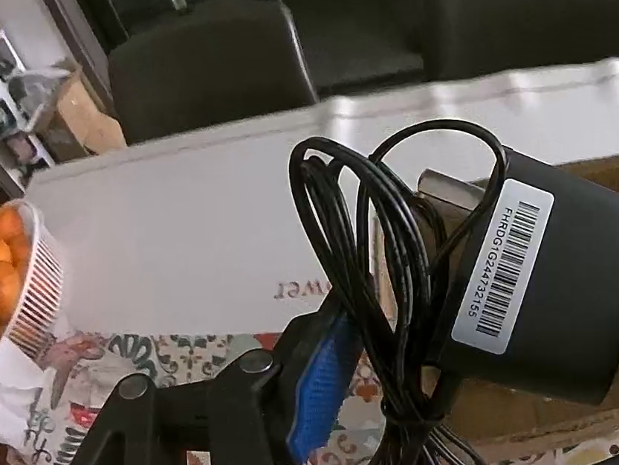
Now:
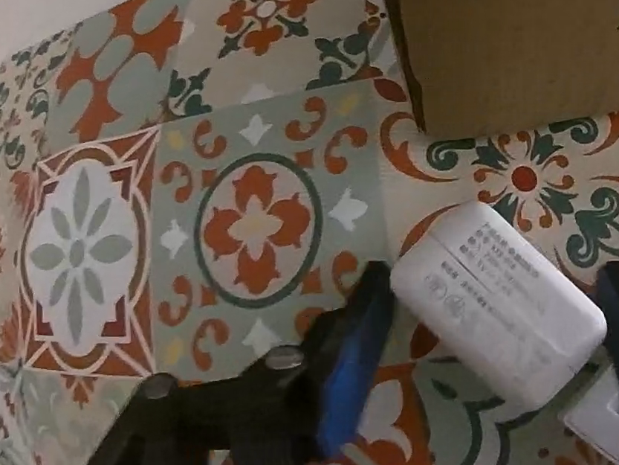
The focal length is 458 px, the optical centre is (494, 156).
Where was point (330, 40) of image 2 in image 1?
hidden
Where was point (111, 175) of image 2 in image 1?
hidden
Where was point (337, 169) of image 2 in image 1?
out of view
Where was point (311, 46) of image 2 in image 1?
hidden
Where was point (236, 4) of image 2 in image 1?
hidden
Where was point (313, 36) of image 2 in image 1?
hidden
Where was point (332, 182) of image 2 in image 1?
out of view
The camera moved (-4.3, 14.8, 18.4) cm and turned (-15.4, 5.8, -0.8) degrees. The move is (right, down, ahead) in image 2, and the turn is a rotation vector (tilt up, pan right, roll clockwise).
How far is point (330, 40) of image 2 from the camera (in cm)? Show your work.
Match in image 1: hidden, so can't triangulate
Estimated depth ≈ 17.1 cm
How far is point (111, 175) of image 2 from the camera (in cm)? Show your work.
Match in image 1: hidden, so can't triangulate
Estimated depth ≈ 14.1 cm
